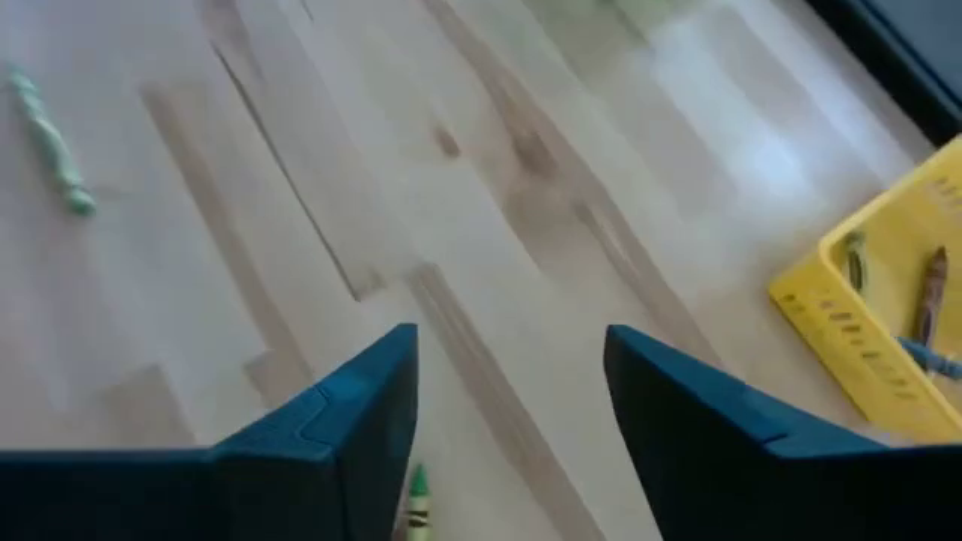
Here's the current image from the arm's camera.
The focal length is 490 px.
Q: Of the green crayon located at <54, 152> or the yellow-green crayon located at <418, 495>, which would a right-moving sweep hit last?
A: The yellow-green crayon
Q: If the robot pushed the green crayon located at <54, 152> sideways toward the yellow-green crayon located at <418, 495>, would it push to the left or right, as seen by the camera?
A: Right
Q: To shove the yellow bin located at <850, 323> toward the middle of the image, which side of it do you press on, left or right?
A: Right
